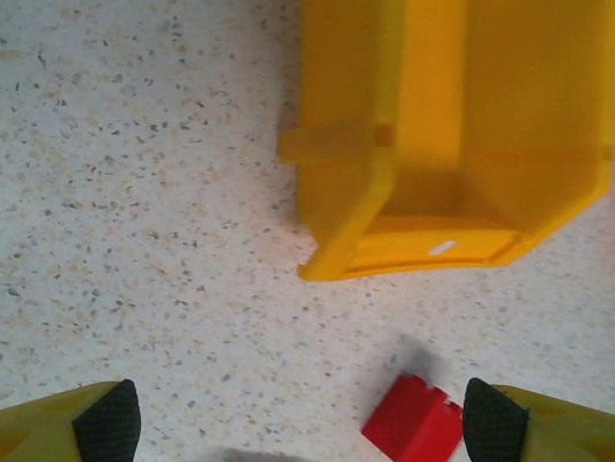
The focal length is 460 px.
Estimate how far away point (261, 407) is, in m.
0.22
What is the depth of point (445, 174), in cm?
24.7
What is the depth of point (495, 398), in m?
0.08
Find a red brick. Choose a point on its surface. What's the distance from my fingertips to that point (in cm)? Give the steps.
Where the fingertips would meet: pixel (301, 406), depth ≈ 9.3 cm
Red brick: pixel (418, 427), depth ≈ 22.3 cm
Forward = object depth − fingertip depth = 22.3 − 9.3 = 13.0 cm
Right of the fingertips ≈ 5.9 cm
Down from the fingertips ≈ 5.8 cm
Distance = √(forward² + right² + down²) = √(13.0² + 5.9² + 5.8²) = 15.4 cm
